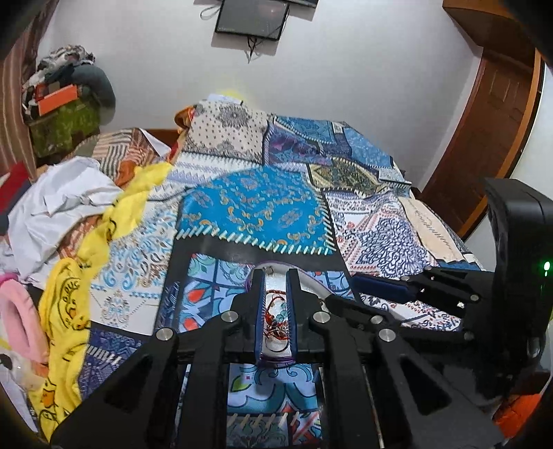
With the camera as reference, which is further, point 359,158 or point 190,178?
point 359,158

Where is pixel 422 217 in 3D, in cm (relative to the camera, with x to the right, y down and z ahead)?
(34.2, -1.6, 41.5)

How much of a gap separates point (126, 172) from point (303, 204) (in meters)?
0.69

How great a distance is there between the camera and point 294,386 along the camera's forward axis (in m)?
0.14

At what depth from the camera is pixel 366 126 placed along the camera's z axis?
149.3 cm

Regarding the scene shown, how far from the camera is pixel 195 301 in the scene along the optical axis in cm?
19.1

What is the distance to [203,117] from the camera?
52.9 cm

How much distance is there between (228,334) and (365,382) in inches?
2.04

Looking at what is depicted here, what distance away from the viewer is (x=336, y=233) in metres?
0.32

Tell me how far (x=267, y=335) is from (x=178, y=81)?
1.51 m

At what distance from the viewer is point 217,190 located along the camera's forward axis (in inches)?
11.64

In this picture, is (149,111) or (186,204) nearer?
(186,204)

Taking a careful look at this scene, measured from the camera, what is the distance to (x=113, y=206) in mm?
337

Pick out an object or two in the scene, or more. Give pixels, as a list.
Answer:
- wooden door (498, 114)
- red bracelet (271, 317)

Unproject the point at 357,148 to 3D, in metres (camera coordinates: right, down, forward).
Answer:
(0.305, -0.288, 0.730)

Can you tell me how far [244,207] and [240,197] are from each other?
0.02m

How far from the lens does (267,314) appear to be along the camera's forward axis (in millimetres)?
177

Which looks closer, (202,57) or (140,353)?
(140,353)
